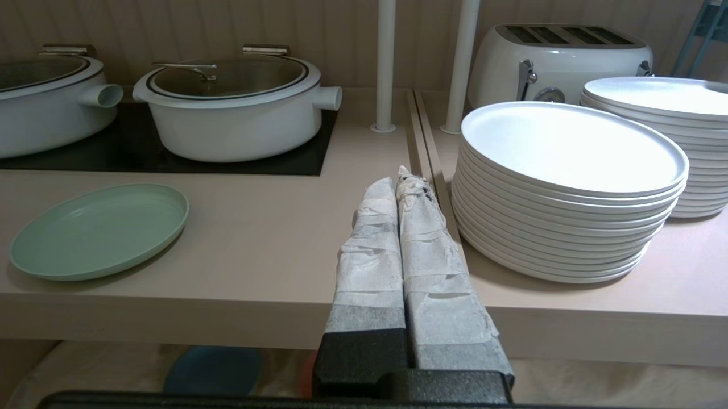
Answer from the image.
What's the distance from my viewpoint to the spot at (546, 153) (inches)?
Approximately 17.6 inches.

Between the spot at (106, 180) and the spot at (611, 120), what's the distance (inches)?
Estimated: 29.2 inches.

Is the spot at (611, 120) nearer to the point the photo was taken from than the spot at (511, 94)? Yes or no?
Yes

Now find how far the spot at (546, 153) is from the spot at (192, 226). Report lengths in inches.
About 18.2 inches, straight-line.

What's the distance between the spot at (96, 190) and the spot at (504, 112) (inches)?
Around 23.0 inches, point to point.

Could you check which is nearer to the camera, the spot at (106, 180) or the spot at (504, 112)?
The spot at (504, 112) is closer.

